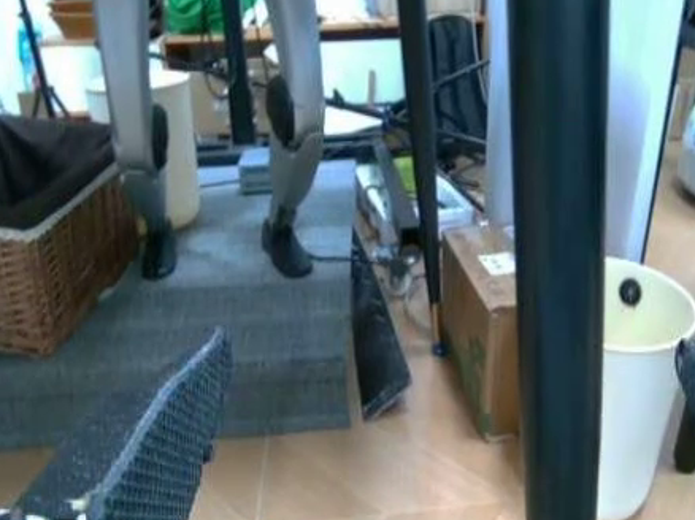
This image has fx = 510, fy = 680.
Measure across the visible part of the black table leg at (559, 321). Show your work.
Physical size ≈ 4.4 cm
Edge pixels: (518, 321), (602, 321)
Size in the image = 602 − 518 = 84 px
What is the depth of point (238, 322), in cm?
98.9
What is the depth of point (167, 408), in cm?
8.9
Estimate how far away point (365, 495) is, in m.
0.824
